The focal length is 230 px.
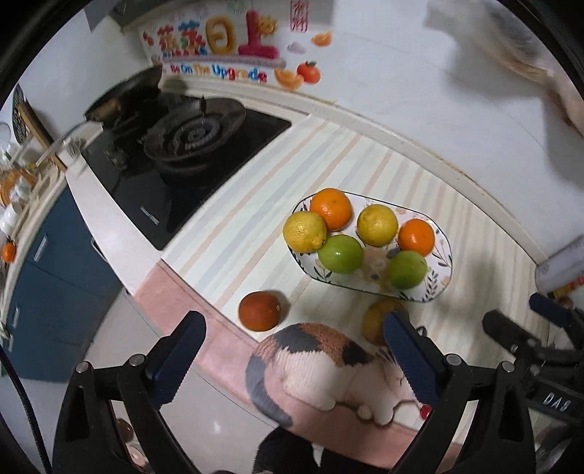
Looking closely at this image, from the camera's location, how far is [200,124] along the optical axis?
1.475ft

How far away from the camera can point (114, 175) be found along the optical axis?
1.395 feet

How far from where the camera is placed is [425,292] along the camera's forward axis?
296 millimetres

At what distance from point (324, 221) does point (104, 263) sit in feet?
3.932

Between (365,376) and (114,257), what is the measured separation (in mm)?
489

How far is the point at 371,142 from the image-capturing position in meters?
0.451

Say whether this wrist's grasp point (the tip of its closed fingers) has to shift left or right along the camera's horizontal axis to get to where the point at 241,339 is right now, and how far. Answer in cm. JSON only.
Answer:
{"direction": "left", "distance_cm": 7.3}

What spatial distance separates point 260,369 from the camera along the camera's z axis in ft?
0.900

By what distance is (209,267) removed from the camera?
33.4cm

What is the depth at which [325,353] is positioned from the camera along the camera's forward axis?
11.14 inches

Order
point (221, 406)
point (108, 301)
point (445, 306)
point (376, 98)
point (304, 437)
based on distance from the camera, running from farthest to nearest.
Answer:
1. point (108, 301)
2. point (221, 406)
3. point (376, 98)
4. point (445, 306)
5. point (304, 437)

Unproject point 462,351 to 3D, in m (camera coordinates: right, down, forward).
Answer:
(0.287, 0.176, 0.270)

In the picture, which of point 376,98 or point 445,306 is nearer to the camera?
point 445,306

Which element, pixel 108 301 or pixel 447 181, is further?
pixel 108 301

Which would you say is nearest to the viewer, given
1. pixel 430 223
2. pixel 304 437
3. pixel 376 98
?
pixel 304 437

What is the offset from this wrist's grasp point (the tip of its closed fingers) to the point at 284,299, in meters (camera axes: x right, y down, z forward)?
(-0.013, 0.038, 0.185)

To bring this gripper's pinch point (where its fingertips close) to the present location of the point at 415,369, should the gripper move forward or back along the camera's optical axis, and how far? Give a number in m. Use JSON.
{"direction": "back", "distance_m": 0.059}

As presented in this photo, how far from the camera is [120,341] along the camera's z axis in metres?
0.954

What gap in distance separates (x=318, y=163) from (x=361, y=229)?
0.608 ft

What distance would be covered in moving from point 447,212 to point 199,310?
19.44 inches

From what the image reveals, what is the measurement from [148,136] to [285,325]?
0.509 metres

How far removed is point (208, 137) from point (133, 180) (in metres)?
0.208

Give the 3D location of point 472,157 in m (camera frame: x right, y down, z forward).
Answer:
(0.371, -0.188, 0.326)

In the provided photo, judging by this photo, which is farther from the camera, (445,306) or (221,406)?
(221,406)

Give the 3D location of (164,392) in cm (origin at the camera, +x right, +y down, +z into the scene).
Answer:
(-4.9, 5.5, 6.2)

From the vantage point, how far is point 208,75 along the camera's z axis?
53.6 centimetres

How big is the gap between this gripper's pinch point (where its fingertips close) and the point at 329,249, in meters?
0.168
